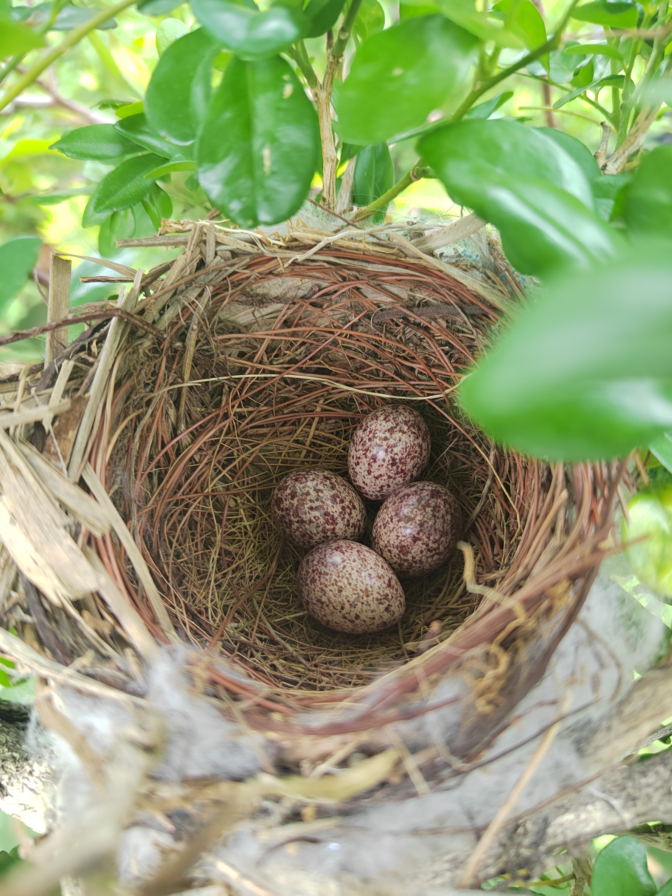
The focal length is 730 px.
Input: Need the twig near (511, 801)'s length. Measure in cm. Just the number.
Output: 4.2
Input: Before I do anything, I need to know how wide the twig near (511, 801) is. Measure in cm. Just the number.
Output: 0.2
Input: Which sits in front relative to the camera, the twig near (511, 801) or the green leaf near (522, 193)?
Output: green leaf
